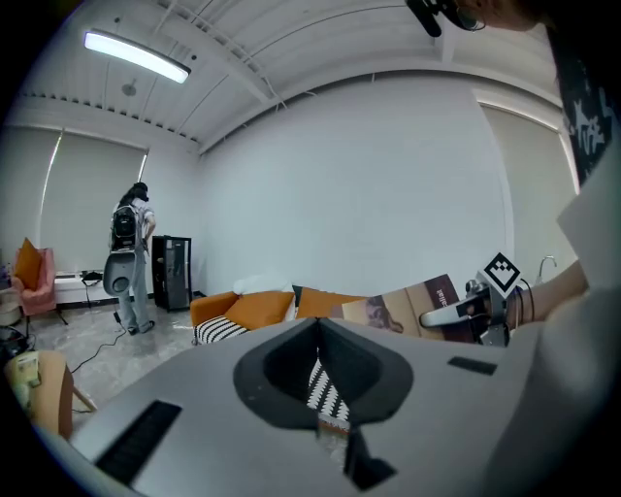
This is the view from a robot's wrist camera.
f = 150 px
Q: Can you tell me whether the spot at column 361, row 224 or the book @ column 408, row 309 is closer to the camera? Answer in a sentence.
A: The book @ column 408, row 309 is closer.
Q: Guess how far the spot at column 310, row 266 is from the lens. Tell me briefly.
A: Maybe 121.6 cm.
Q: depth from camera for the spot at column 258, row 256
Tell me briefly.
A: Roughly 149.3 cm from the viewpoint.
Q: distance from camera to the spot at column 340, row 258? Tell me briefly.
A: About 110.7 cm from the camera.
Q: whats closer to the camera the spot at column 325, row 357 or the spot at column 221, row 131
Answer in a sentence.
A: The closer one is the spot at column 325, row 357.
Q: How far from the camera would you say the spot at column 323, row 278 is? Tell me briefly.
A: Looks like 116.6 cm.
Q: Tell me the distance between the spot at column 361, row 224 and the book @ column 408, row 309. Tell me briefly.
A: 87.6 cm or so.
